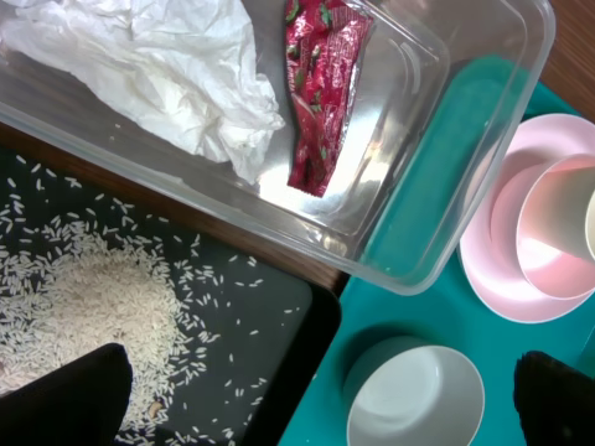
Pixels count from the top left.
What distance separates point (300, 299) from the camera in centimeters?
32.1
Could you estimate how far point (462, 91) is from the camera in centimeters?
29.8
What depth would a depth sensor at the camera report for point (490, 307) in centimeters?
33.5
